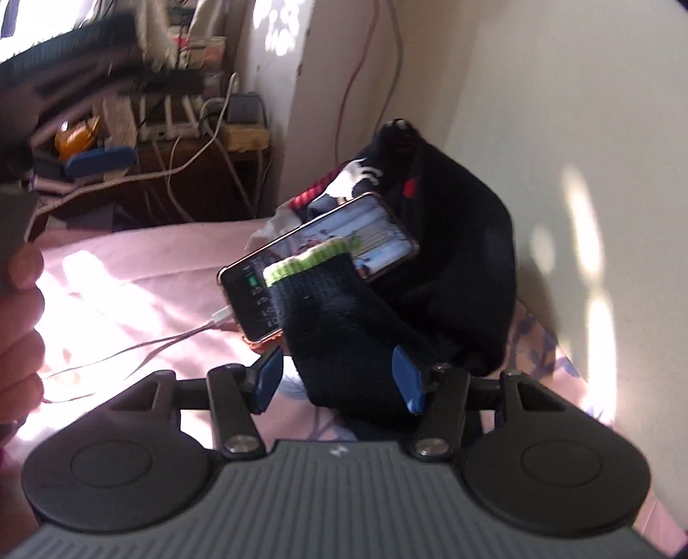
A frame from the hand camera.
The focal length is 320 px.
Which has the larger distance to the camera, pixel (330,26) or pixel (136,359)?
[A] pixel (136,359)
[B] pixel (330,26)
[B] pixel (330,26)
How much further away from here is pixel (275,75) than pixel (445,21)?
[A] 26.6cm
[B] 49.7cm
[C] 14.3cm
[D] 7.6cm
[C] 14.3cm
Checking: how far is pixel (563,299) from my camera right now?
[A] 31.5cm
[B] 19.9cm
[A] 31.5cm
